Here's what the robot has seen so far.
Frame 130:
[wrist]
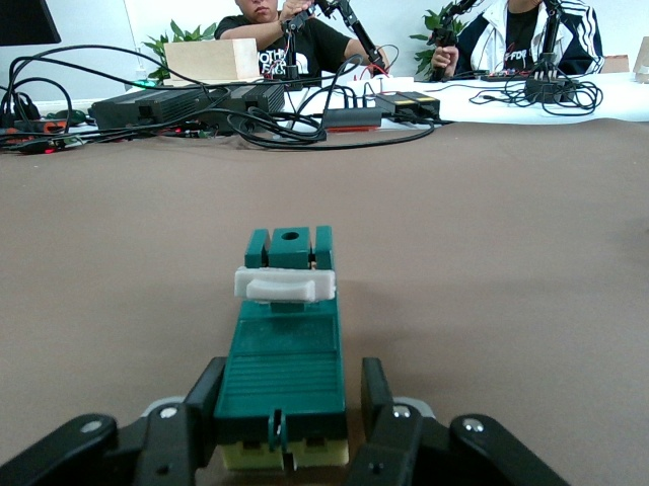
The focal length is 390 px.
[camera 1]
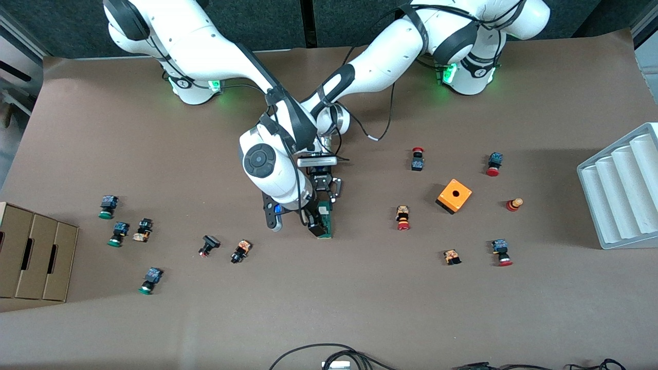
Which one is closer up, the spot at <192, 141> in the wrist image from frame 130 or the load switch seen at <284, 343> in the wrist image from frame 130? the load switch seen at <284, 343> in the wrist image from frame 130
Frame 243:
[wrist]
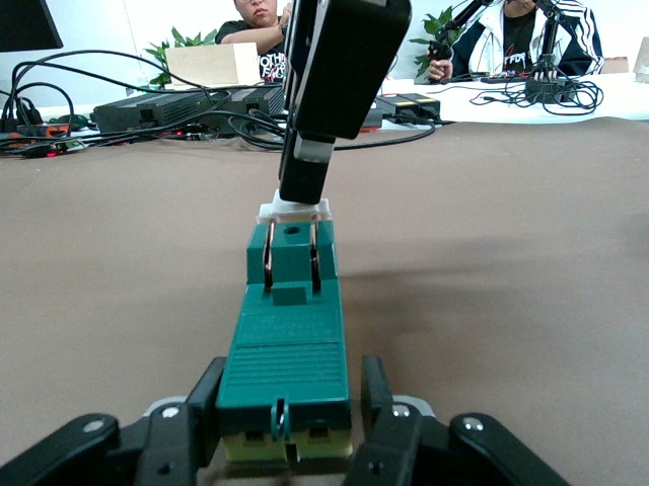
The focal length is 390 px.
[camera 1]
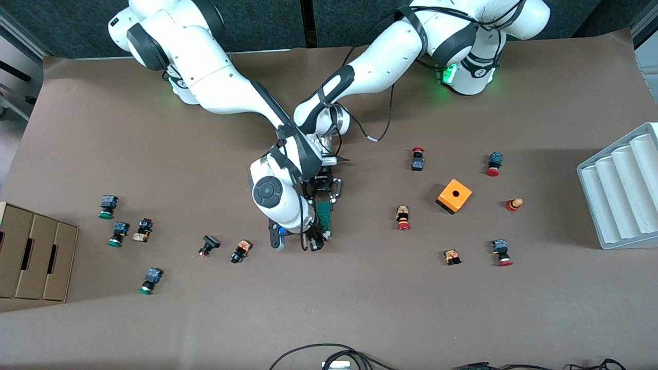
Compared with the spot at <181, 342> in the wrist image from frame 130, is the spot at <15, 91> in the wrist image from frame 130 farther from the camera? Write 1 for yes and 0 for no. 1
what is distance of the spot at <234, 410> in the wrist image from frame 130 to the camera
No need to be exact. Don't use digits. twelve centimetres
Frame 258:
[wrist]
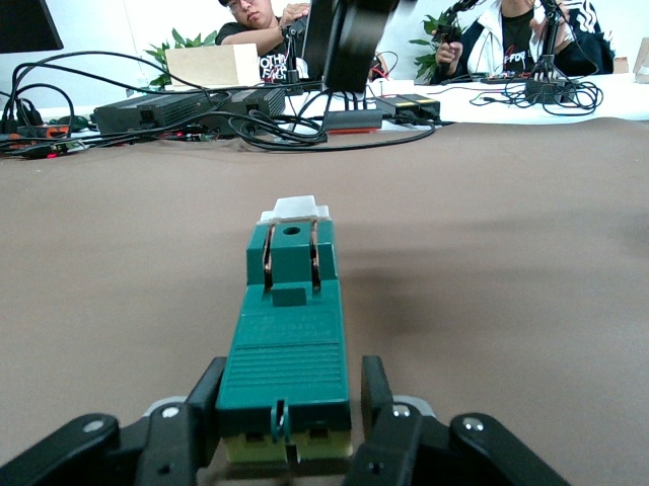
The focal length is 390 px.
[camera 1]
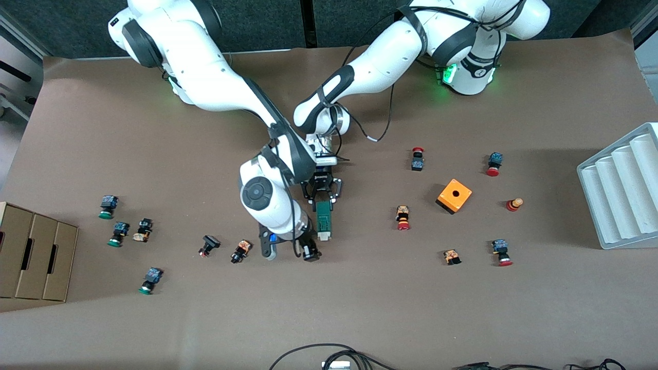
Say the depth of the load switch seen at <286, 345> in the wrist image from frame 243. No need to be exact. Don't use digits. fifteen centimetres
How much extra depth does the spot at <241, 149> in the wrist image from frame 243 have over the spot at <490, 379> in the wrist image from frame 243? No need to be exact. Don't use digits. thirty-eight centimetres
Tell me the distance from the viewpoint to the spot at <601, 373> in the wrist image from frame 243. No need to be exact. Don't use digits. sixteen centimetres
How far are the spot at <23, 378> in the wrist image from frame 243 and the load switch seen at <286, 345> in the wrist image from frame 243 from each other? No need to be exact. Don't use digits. thirteen centimetres
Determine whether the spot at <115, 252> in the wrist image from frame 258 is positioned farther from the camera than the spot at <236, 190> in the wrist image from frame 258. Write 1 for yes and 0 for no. 0
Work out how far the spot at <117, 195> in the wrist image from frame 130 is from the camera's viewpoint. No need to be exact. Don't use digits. forty centimetres
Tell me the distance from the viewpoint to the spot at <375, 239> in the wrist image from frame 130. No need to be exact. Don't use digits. twenty-nine centimetres
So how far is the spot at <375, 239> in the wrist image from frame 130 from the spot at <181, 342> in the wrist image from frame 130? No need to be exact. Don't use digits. fifteen centimetres
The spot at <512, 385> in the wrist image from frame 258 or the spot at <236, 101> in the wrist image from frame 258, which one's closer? the spot at <512, 385> in the wrist image from frame 258
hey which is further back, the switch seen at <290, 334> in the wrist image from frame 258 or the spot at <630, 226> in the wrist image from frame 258 the spot at <630, 226> in the wrist image from frame 258
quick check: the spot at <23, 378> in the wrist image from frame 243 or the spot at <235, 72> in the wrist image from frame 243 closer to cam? the spot at <23, 378> in the wrist image from frame 243
